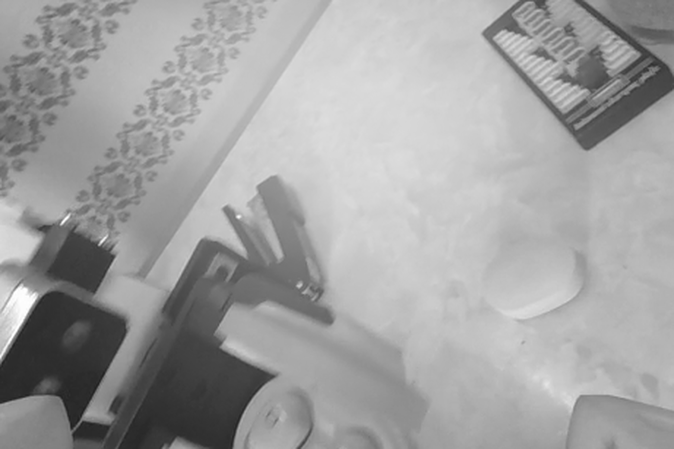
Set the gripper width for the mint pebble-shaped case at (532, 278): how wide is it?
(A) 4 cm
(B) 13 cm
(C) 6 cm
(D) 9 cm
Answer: (A)
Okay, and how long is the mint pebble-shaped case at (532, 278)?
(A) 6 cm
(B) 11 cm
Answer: (A)
